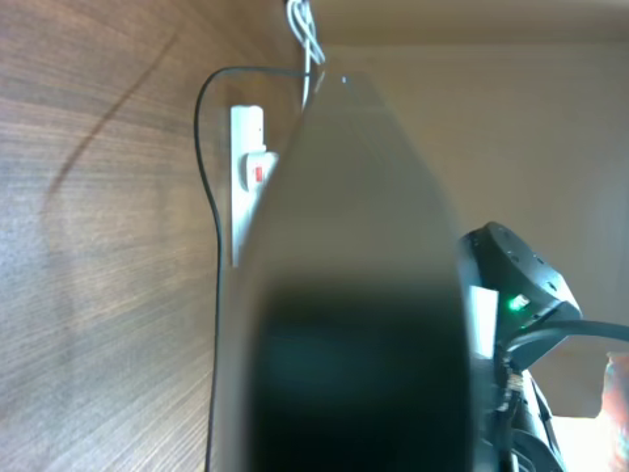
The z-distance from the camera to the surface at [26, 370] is 27.0 cm.
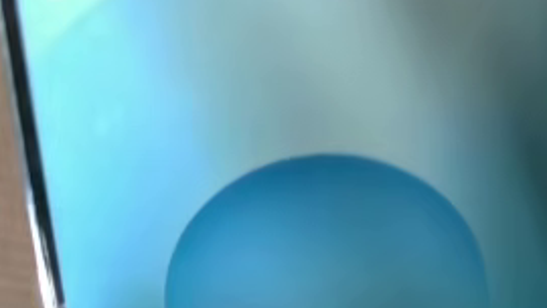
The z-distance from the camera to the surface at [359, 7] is 6.6 cm.
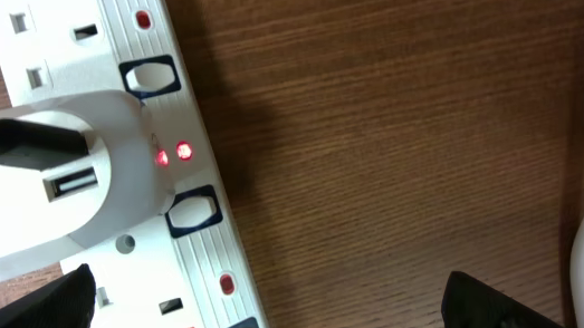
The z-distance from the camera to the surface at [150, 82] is 13.4 cm.
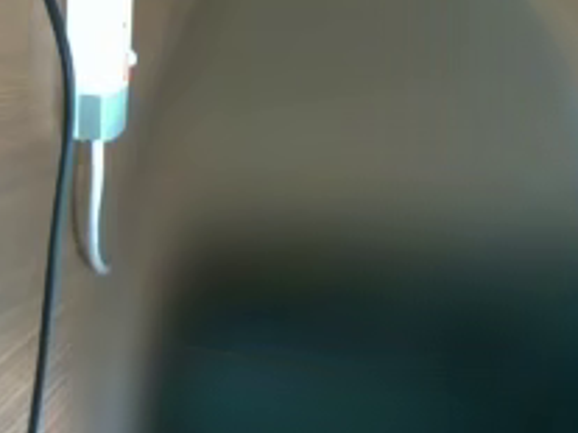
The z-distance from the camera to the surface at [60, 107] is 54.1 cm.
